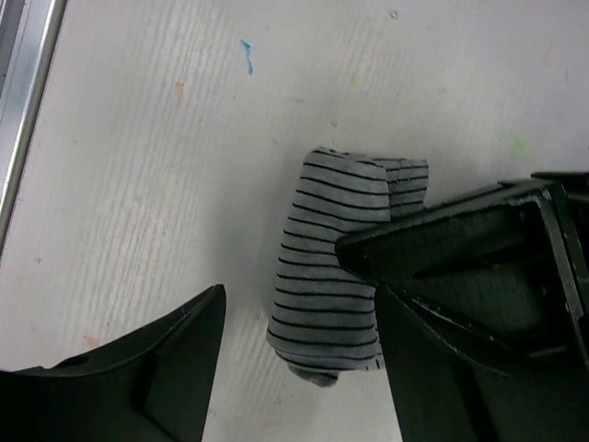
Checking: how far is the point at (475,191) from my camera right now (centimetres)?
20.1 cm
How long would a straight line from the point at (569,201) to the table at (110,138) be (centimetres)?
18.9 cm
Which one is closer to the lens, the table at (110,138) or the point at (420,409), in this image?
the point at (420,409)
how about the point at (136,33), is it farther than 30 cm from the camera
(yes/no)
no
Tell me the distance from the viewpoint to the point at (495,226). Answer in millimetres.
137 mm
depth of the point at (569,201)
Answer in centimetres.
12.1 cm
